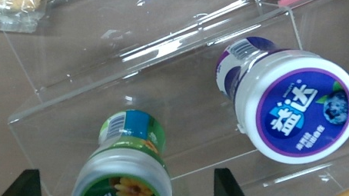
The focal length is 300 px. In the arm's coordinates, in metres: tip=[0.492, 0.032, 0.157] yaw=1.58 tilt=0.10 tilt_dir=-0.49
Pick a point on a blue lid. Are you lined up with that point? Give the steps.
Blue lid: at (297, 106)
Going straight down, the gripper lands at: (130, 172)
Gap right in the image ≈ 0.081 m
Gap up in the image ≈ 0.037 m
Image right, in the arm's axes = (cos(yaw), sin(yaw)) = (cos(1.58), sin(1.58)) = (-0.009, 1.000)
Image up, in the arm's axes = (-sin(yaw), cos(yaw)) = (-1.000, -0.009)
Move = gap right · image right + gap up · image up = 0.081 · (-0.009, 1.000) + 0.037 · (-1.000, -0.009) = (-0.038, 0.081) m
Goal = tip + move = (0.492, 0.032) + (-0.038, 0.081) = (0.454, 0.113) m
Distance to move = √((-0.038)² + 0.081²) = 0.089 m
Lined up (within 0.02 m)? 0.089 ≥ 0.02, so no
